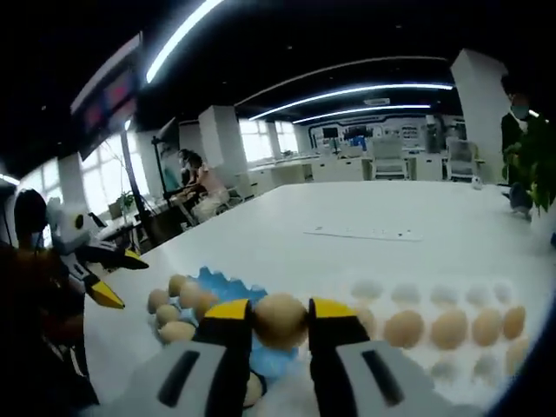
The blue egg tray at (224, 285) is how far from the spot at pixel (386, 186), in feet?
2.6
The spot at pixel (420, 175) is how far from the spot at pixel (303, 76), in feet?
9.9
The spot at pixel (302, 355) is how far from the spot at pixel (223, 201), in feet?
7.2
